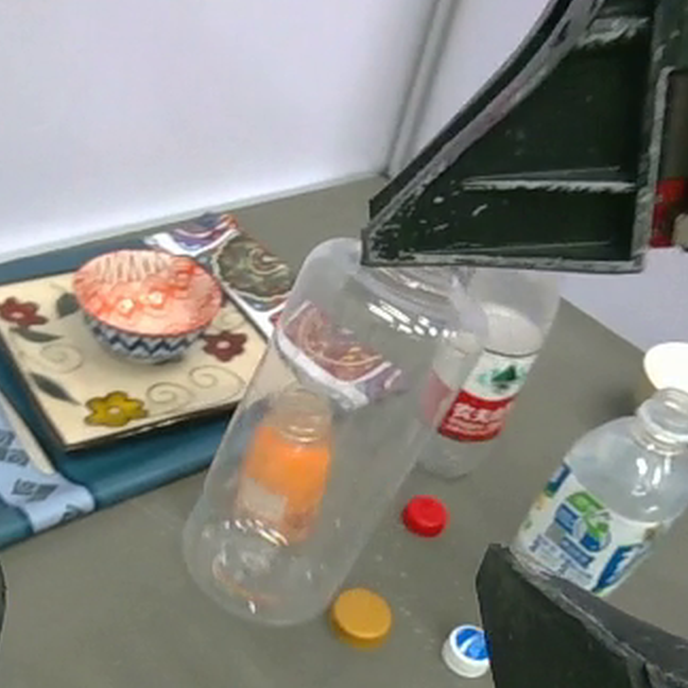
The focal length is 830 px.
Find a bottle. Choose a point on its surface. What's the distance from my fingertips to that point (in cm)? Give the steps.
Where the fingertips would meet: pixel (237, 569), depth: about 14.9 cm
Bottle: pixel (625, 483), depth: about 45.5 cm
Ahead = object depth - fingertip depth = 45.5 - 14.9 = 30.6 cm
Right of the fingertips: about 21.6 cm
Down from the fingertips: about -0.8 cm
Distance = sqrt(ahead^2 + right^2 + down^2) = sqrt(30.6^2 + 21.6^2 + (-0.8)^2) = 37.5 cm
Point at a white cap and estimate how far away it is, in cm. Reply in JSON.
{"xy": [463, 650], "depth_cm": 52.8}
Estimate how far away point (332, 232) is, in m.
0.91
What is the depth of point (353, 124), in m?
1.00
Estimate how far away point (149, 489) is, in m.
0.60
